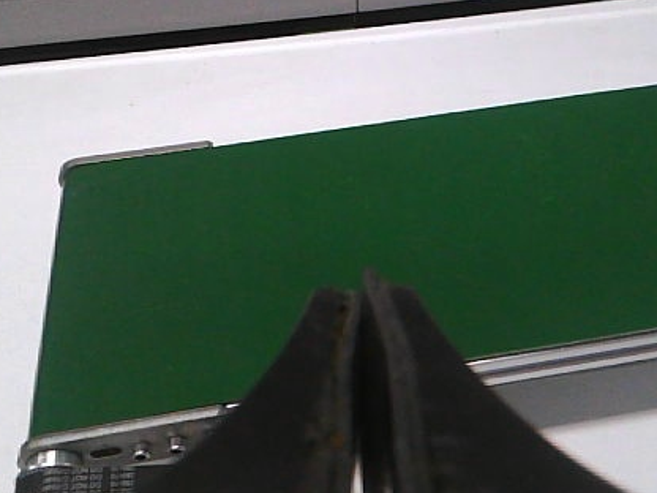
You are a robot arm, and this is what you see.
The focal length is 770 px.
<question>I'm wondering how far point 307,218 is from point 43,95. [millimeters] Reply in plain English.</question>
<answer>roughly 279 millimetres</answer>
<question>Is it point 514,89 or point 307,218 that's closer to the camera? Reply in plain English.</question>
<answer>point 307,218</answer>
<question>Please compare point 533,165 and point 30,37 and say which is nearer to the camera. Reply in plain English.</question>
<answer>The nearer one is point 533,165.</answer>
<question>What distance separates point 43,95 from the camera? [millimeters] Reply in plain English.</question>
<answer>I'd estimate 557 millimetres.</answer>
<question>Tell me the distance from the camera to point 223,302. [millimeters] Reply in plain English.</question>
<answer>353 millimetres or so.</answer>
<question>Is the camera more than 300 millimetres away from point 351,248? True or false?</question>
<answer>true</answer>
